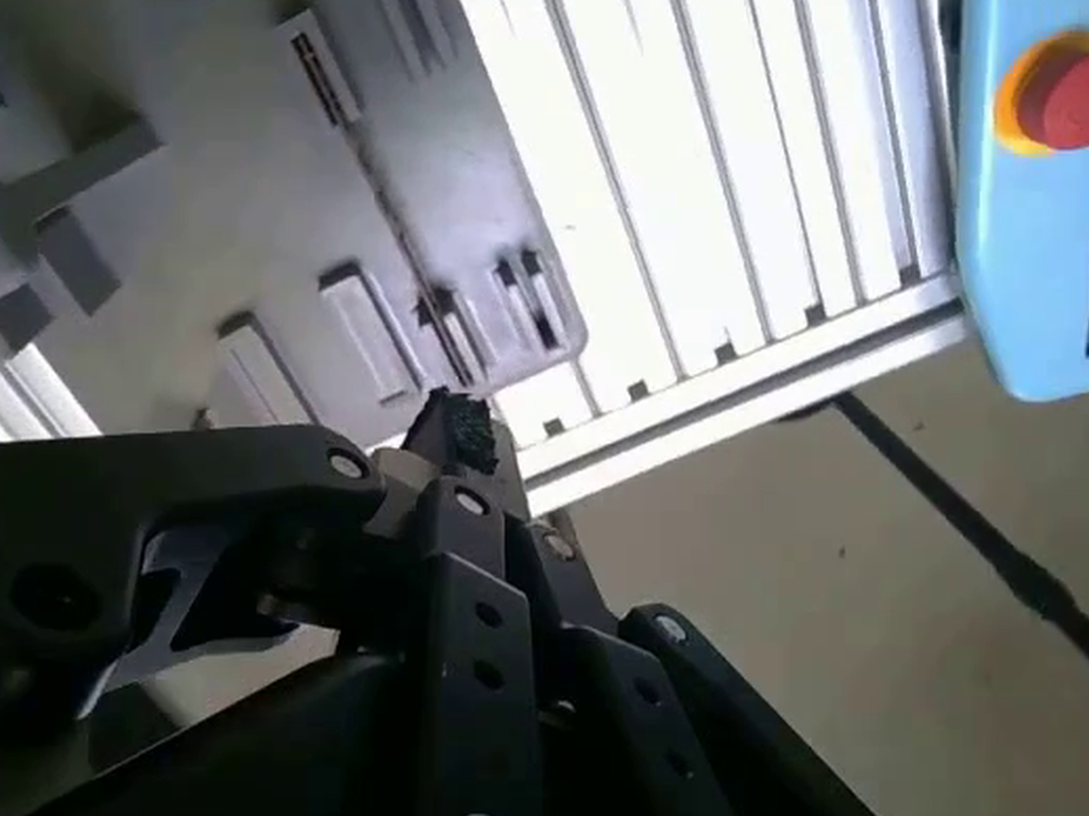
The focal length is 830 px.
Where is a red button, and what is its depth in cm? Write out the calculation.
Location: (1064, 104)
Edge pixels: (1064, 45), (1064, 148)
Size in pixels = 148 - 45 = 103 px
True size ≈ 3.1 cm
Depth = focal length * true size / size in pixels = 830 * 3.1 / 103 = 25.0 cm
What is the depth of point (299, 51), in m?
0.266
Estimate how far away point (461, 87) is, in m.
0.291
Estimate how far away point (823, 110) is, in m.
0.307
